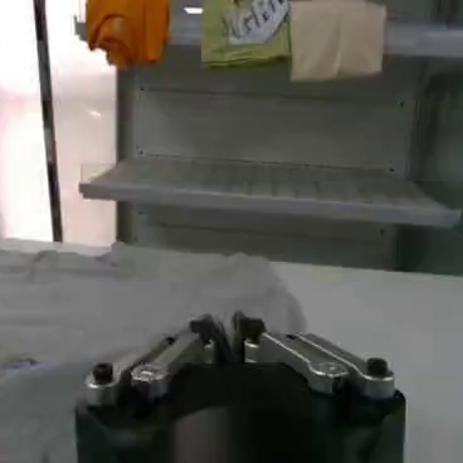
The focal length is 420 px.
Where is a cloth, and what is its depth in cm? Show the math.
Position in the image: (335, 27)
Endpoints: (291, 40), (383, 40)
Apparent span = 383 - 291 = 92 px
Actual span: about 18.9 cm
Distance from the camera = focal length * actual span / apparent span = 420 * 18.9 / 92 = 86.3 cm
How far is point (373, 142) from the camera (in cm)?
127.4
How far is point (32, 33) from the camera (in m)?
1.52
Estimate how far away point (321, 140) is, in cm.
129.2
